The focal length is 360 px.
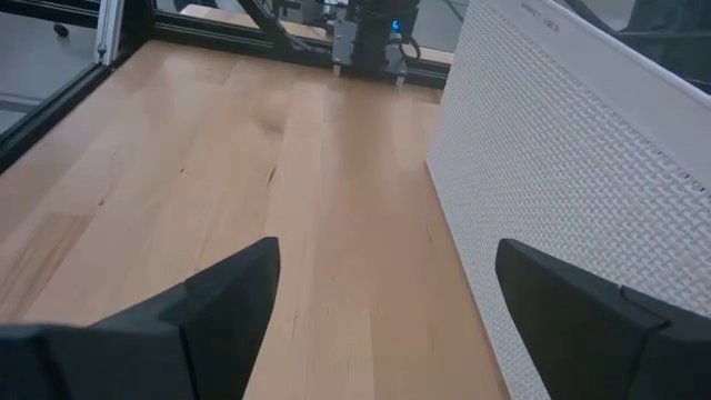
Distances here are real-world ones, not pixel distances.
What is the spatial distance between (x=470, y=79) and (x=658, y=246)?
0.227 metres

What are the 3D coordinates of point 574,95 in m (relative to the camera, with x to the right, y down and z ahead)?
(0.123, -0.059, 0.199)

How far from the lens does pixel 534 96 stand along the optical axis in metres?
0.236

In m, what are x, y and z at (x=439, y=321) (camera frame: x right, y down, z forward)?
(0.070, 0.099, 0.295)

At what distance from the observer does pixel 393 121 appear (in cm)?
51.9

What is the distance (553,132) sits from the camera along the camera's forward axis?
0.712ft

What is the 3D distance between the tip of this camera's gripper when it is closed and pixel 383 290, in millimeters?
207

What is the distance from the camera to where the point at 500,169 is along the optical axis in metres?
0.277

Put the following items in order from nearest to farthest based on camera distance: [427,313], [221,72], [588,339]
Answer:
[588,339]
[427,313]
[221,72]

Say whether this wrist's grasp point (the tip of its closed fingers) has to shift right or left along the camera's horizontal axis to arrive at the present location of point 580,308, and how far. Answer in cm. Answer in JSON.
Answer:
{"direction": "right", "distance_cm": 3.5}

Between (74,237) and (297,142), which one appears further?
(297,142)

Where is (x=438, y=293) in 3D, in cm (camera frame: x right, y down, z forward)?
(7.3, 8.2, 31.6)

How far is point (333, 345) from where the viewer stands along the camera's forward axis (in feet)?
0.865

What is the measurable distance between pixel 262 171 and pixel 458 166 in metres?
0.204

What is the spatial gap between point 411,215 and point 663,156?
247 mm

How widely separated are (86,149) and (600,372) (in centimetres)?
43.8

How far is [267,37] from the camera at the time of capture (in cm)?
58.0

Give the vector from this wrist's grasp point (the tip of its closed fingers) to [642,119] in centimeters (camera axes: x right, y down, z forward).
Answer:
(11.7, -5.5, 4.8)

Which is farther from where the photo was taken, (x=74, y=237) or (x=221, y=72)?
(x=221, y=72)

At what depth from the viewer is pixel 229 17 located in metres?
0.625

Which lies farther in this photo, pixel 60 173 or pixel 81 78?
pixel 81 78

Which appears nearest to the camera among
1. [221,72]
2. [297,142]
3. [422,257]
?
[422,257]

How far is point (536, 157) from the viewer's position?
0.767 feet

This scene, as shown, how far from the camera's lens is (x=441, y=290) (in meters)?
0.318

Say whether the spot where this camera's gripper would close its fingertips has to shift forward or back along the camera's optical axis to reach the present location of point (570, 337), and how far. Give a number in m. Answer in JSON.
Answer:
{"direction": "back", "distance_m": 0.033}

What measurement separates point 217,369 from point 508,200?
24.3cm

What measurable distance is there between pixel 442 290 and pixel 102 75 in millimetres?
493
